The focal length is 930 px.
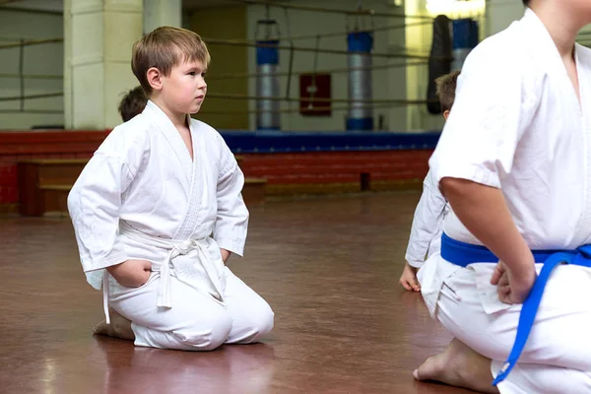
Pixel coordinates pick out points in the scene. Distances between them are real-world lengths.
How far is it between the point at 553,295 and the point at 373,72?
14.3m

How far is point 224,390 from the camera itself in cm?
189

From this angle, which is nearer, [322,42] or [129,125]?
[129,125]

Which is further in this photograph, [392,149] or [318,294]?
[392,149]

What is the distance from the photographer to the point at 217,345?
232 centimetres

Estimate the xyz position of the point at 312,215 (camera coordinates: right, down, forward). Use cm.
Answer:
(12, 13, 669)

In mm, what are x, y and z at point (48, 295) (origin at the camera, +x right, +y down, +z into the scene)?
(-840, 337, 3170)

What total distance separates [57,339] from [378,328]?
2.81 ft

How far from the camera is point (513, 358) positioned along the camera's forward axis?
1.56 m

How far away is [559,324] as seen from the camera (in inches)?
61.2

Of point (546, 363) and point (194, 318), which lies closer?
point (546, 363)

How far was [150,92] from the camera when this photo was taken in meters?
2.50

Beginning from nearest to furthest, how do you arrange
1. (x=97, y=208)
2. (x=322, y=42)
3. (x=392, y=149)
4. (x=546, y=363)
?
(x=546, y=363)
(x=97, y=208)
(x=392, y=149)
(x=322, y=42)

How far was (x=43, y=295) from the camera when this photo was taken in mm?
3189

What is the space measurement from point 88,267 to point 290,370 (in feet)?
1.84

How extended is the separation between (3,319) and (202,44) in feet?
3.28

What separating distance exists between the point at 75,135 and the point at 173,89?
495cm

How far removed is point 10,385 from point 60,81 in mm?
14191

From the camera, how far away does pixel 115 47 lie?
7309 millimetres

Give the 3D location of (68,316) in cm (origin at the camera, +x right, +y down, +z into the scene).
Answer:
(-68, 36, 278)

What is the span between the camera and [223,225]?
2564mm

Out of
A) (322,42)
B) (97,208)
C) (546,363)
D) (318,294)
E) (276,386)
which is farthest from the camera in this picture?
(322,42)

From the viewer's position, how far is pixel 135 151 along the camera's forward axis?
2346 millimetres
